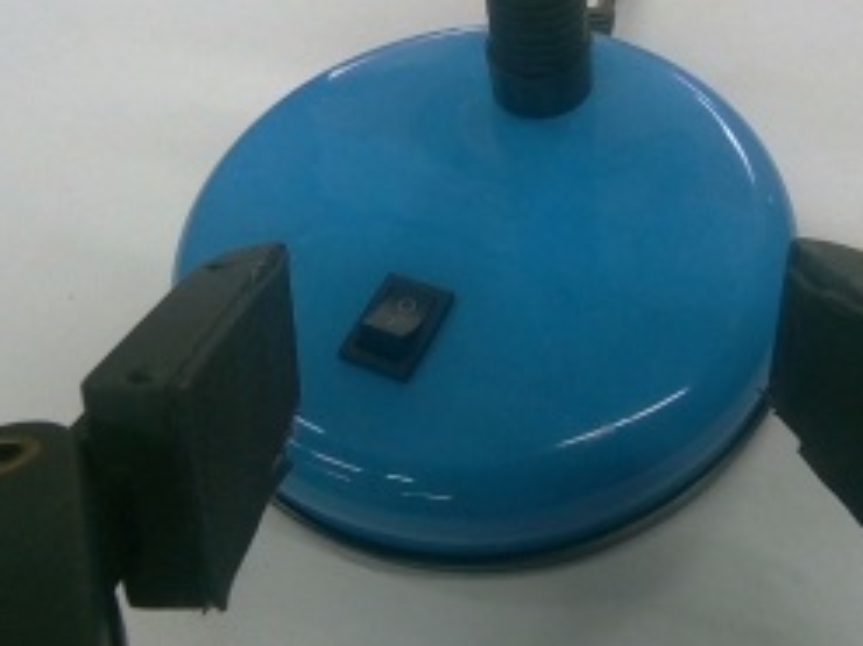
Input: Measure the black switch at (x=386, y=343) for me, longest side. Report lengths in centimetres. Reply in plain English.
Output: From one end to the other, the black switch at (x=386, y=343) is roughly 2.0 cm.
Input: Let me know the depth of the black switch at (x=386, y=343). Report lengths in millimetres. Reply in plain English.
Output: The z-distance from the camera to the black switch at (x=386, y=343) is 144 mm.
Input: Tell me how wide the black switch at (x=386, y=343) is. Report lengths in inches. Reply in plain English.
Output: A grasp on the black switch at (x=386, y=343) requires a jaw opening of about 0.6 in.
